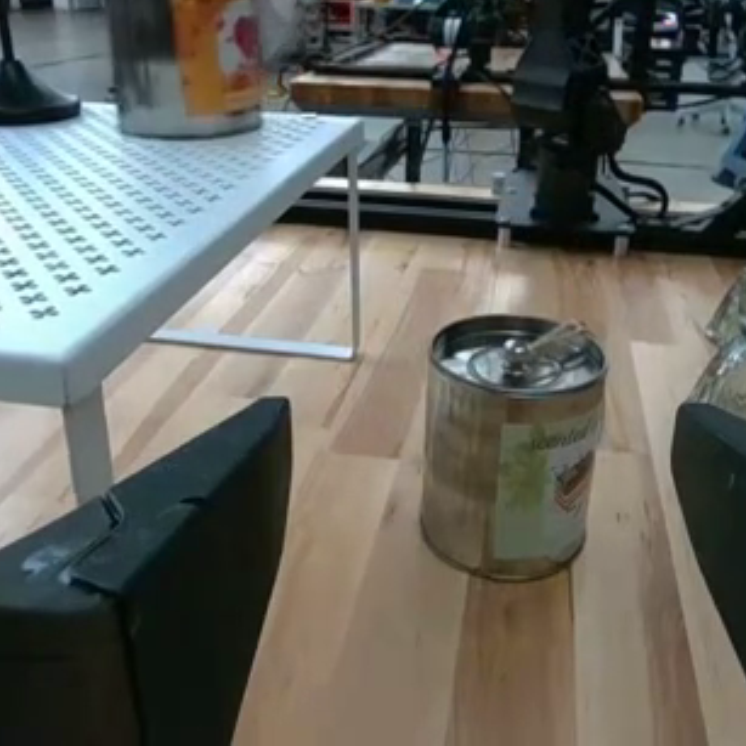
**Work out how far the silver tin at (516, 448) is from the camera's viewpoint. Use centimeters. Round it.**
31

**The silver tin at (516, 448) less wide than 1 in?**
no

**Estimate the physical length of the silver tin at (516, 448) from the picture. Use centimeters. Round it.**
11

